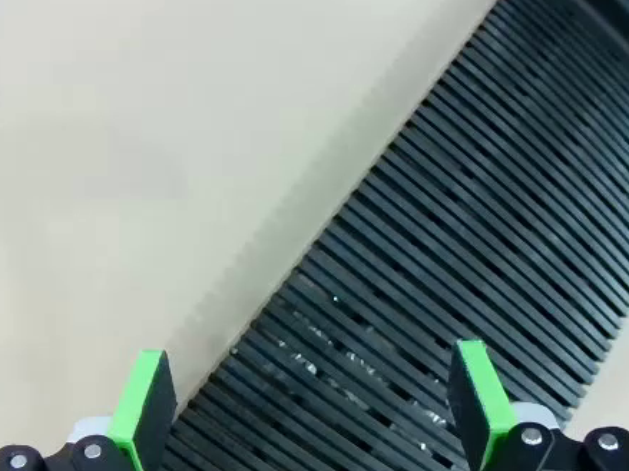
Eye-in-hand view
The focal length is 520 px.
In this image, the depth of point (406, 380) is roughly 9.6 in.
In this image, the depth of point (232, 73) is roughly 10.6 in.
In this image, the depth of point (95, 146) is roughly 9.9 in.
In this image, the depth of point (606, 321) is roughly 10.6 in.
